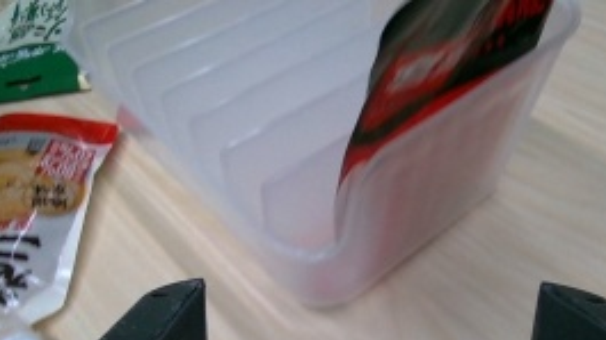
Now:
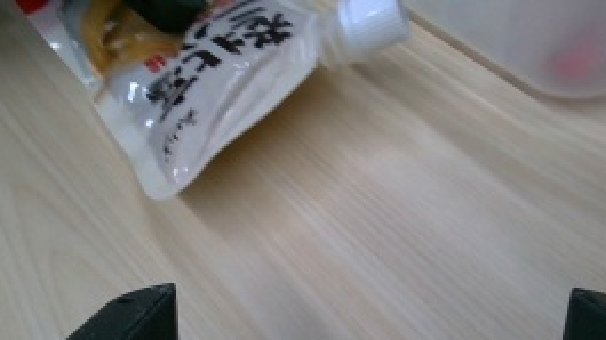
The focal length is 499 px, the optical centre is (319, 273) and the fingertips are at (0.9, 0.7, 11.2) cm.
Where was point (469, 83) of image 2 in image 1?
[249, 278]
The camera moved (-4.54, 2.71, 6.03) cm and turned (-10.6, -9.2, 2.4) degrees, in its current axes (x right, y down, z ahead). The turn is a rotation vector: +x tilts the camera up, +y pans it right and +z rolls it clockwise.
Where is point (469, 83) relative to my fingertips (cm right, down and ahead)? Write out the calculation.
Match in image 1: (249, 278)
Lens distortion: small
With the camera's turn undone = (249, 278) rotated by (10.6, 9.2, -2.4) degrees = (328, 186)
Parallax in x = 328 − 469 = -141 px
Pixels from centre = 328 − 319 = 9 px
Depth = (focal length × move right − pixels from centre × move ahead) ÷ parallax = (499 × (-4.54) − 9 × 6.03) ÷ (-141) = (-2265.46 − 54.27) ÷ (-141) = -2319.73 ÷ (-141) = 16.5 cm
Right of the camera = (x − centre x) × depth ÷ focal length = (469 − 319) × 16.5 ÷ 499 = 5.0 cm
Down from the camera = (y − centre y) × depth ÷ focal length = (83 − 273) × 16.5 ÷ 499 = -6.3 cm
From the fingertips = (right, down, depth) − fingertips = (5.0, -6.3, 16.5) − (0.9, 0.7, 11.2) = (4.1, -7.0, 5.3) cm
Would closing now pinch that exact spot? no
